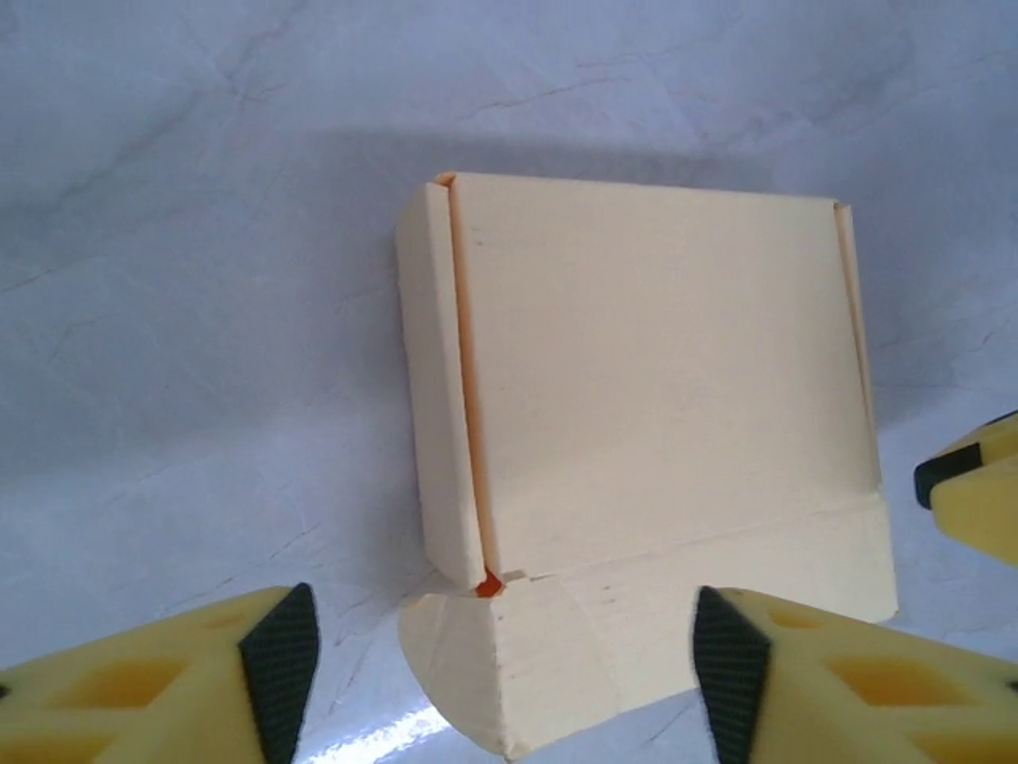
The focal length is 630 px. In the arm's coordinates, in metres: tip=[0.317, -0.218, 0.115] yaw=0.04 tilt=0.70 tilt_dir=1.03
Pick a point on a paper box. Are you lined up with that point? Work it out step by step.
Paper box: at (638, 357)
Going straight down, the gripper lands at: (359, 540)
Gap right in the picture ≈ 0.064 m
Gap up in the picture ≈ 0.050 m
Picture right, in the arm's axes = (cos(yaw), sin(yaw)) = (cos(0.04), sin(0.04)) = (0.999, 0.040)
Picture up, in the arm's axes = (-sin(yaw), cos(yaw)) = (-0.040, 0.999)
Move = gap right · picture right + gap up · picture up = 0.064 · (0.999, 0.040) + 0.050 · (-0.040, 0.999) = (0.062, 0.053) m
Goal = tip + move = (0.317, -0.218) + (0.062, 0.053) = (0.379, -0.165) m
Distance to move = √(0.062² + 0.053²) = 0.082 m
Lined up (within 0.02 m)? 0.082 ≥ 0.02, so no
